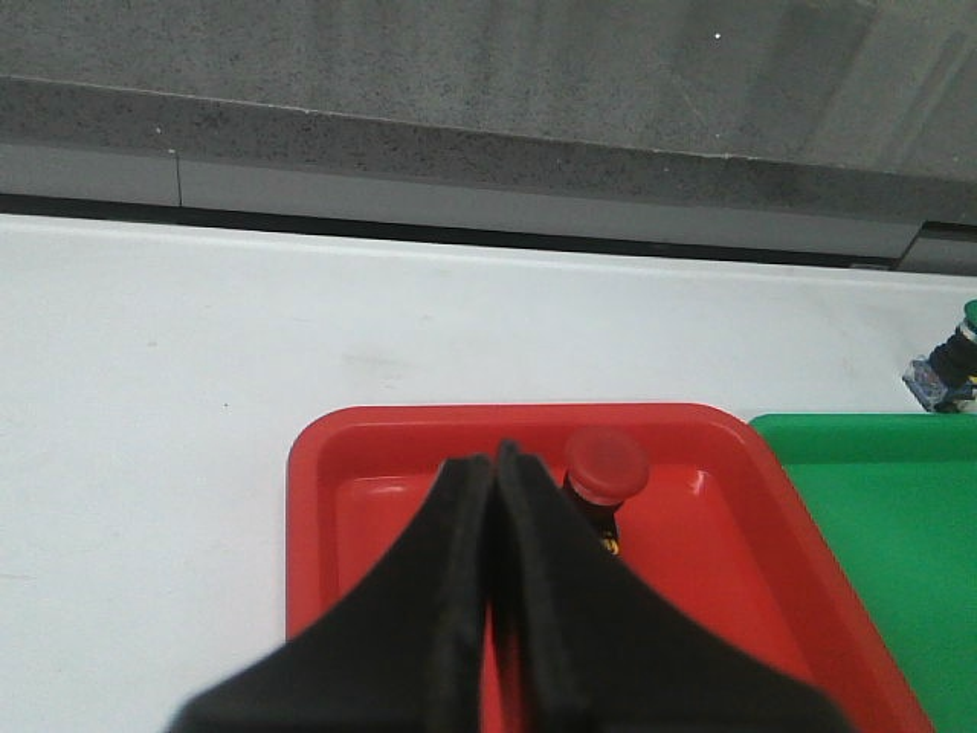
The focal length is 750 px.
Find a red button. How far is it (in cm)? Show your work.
Location: (605, 458)
Edges: (568, 466), (648, 466)
Size in pixels = 648 - 568 = 80 px
Real size: about 3.6 cm
Distance = focal length * real size / size in pixels = 750 * 3.6 / 80 = 33.8 cm
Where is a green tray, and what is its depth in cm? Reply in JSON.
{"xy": [887, 481], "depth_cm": 46.3}
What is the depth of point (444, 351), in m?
0.48
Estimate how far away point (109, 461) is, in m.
0.38
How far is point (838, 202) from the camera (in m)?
0.60
